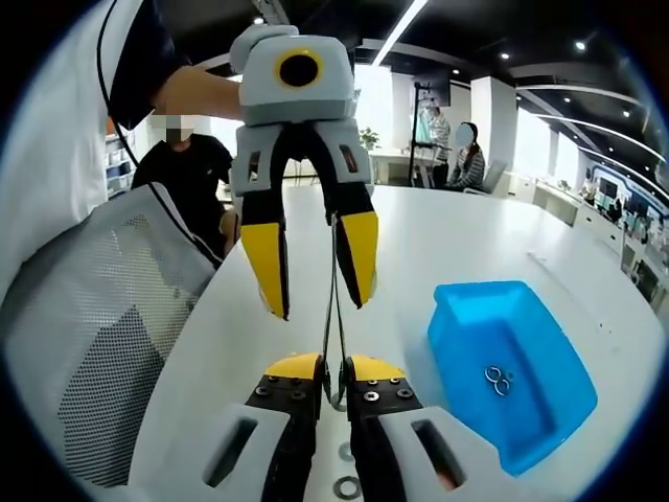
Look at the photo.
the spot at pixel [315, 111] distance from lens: 12.6 cm.
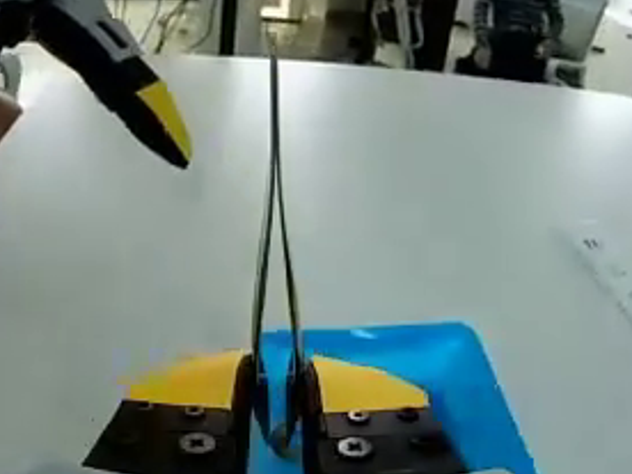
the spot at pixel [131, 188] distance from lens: 41.3 cm.
